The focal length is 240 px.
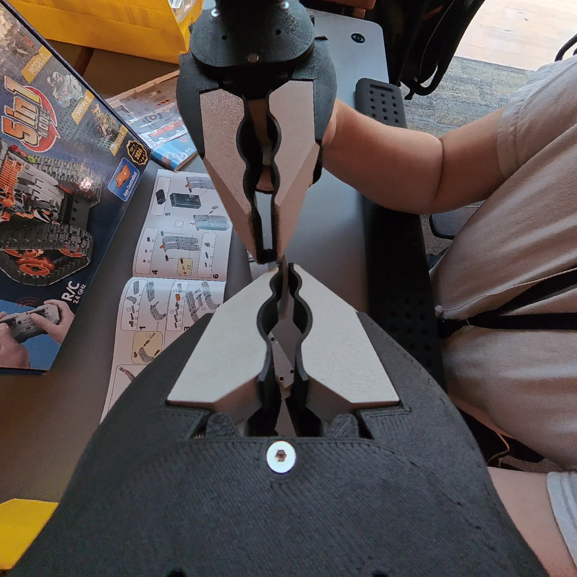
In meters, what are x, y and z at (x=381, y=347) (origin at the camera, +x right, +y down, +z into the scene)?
(0.031, 0.019, 0.080)

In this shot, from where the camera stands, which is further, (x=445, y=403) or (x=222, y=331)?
(x=222, y=331)

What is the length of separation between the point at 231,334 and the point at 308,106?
0.129 m

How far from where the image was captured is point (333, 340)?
83 mm

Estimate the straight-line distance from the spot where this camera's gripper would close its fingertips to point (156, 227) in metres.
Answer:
0.283

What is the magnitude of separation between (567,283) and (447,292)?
0.135 metres

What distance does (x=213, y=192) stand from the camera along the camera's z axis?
0.386 m

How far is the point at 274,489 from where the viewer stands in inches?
1.80

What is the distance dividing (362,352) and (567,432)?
0.276m

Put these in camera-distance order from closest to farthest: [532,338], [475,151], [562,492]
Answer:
[562,492] → [532,338] → [475,151]

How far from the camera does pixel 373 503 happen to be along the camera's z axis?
44 millimetres

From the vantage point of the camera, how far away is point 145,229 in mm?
346

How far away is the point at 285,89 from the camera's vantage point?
0.135m

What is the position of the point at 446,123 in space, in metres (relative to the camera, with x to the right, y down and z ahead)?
(1.036, -1.081, 1.590)

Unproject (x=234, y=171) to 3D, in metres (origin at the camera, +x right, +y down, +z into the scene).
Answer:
(-0.028, -0.061, 0.126)

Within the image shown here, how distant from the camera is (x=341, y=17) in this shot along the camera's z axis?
0.581 metres

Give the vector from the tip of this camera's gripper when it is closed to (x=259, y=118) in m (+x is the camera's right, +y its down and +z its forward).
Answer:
(-0.019, -0.101, 0.011)

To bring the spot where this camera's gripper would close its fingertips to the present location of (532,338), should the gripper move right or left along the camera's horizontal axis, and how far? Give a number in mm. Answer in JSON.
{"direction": "right", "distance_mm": 249}

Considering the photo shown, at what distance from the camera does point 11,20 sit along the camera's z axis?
0.227m

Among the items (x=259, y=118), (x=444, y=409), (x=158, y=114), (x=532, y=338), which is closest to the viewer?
(x=444, y=409)

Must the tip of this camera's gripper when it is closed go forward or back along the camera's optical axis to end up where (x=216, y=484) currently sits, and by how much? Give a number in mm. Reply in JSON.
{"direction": "back", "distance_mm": 106}

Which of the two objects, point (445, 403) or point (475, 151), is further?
point (475, 151)

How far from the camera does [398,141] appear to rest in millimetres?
300

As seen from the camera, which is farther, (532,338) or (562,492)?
(532,338)

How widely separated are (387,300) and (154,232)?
347 millimetres

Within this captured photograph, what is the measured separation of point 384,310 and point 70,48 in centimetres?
71.4

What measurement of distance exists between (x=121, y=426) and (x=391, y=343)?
0.080 metres
